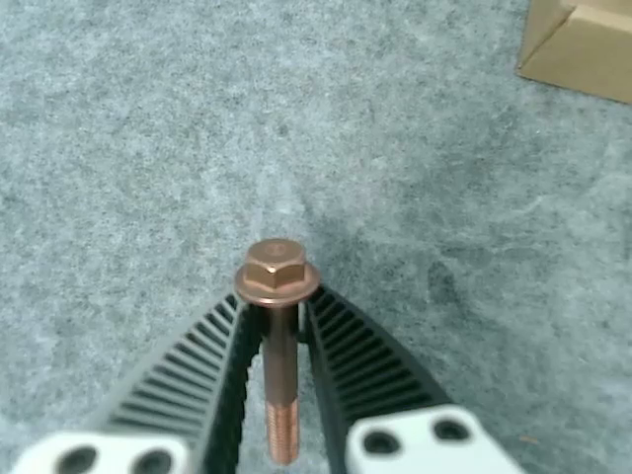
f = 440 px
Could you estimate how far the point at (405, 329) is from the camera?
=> Close to 0.156 metres.
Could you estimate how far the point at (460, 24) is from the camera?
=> Close to 0.180 metres.
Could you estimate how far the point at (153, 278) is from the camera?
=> Close to 0.167 metres.
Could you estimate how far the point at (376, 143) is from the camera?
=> Close to 0.173 metres.
